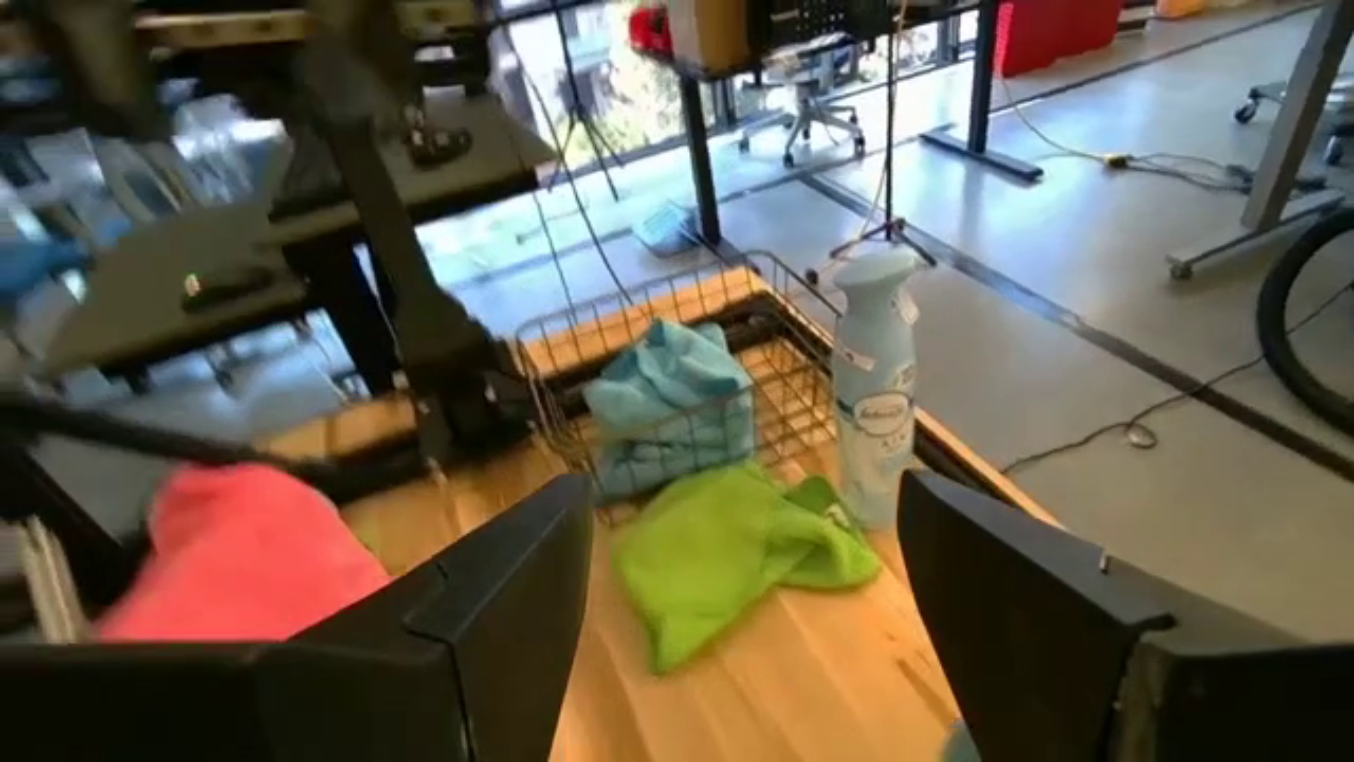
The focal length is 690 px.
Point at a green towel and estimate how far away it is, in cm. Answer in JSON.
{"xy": [730, 538], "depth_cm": 56.4}
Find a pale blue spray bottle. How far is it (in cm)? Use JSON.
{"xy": [876, 350], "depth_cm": 46.7}
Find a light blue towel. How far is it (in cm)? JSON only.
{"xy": [673, 432], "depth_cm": 60.2}
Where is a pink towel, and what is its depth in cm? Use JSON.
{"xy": [261, 564], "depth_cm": 55.7}
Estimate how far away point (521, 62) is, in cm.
332.4
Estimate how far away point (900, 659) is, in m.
0.48
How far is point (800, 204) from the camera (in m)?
3.21
